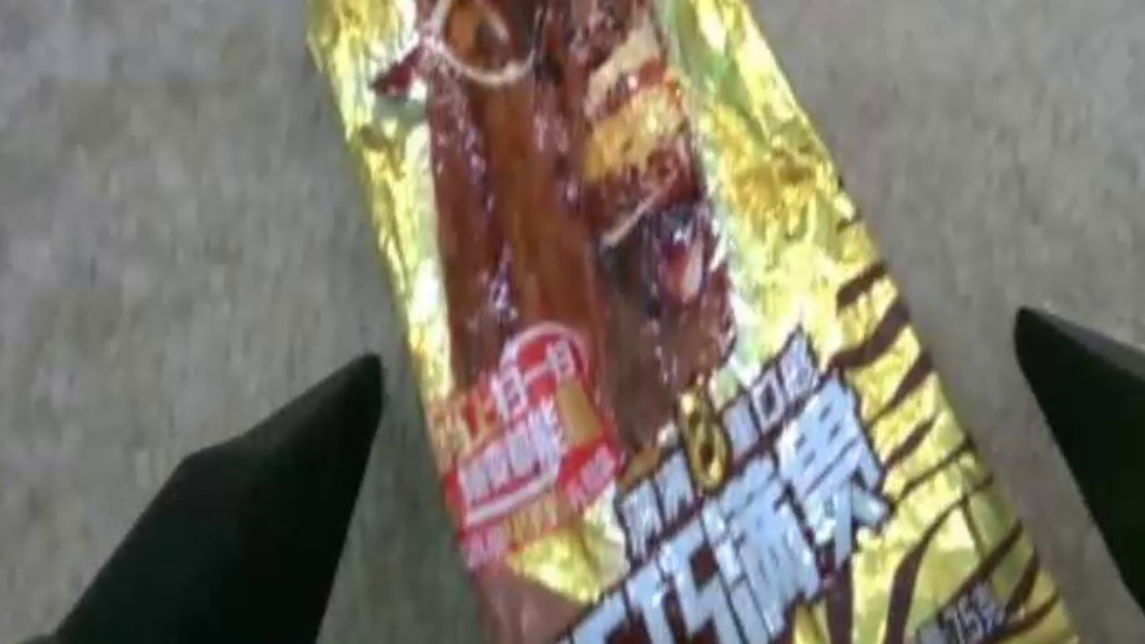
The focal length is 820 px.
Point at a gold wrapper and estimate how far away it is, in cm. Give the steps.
Position in the image: (637, 340)
Edges: (411, 345), (839, 177)
Size in the image = √((839 - 411)² + (345 - 177)²) = 460 px
Real size ≈ 6.8 cm
Depth = focal length · real size / size in the image = 820 · 6.8 / 460 = 12.1 cm
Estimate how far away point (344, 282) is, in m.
0.13
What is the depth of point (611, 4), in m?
0.14
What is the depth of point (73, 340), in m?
0.13
